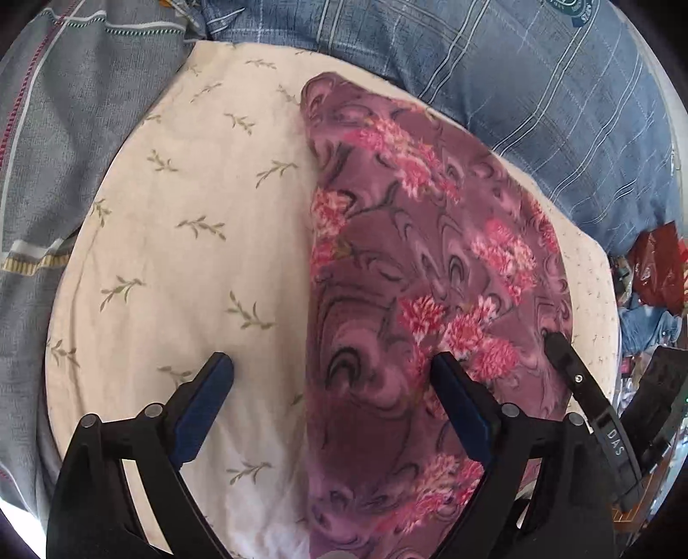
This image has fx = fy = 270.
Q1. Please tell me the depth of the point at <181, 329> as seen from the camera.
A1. 11.0 cm

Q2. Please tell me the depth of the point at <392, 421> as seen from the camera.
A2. 8.8 cm

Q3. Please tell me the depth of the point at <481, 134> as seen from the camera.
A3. 25.4 cm

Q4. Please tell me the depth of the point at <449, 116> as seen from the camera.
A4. 24.5 cm

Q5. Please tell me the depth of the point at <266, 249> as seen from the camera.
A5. 13.0 cm

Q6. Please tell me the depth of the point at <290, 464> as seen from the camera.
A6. 10.7 cm

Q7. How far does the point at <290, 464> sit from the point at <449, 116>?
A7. 35.2 cm

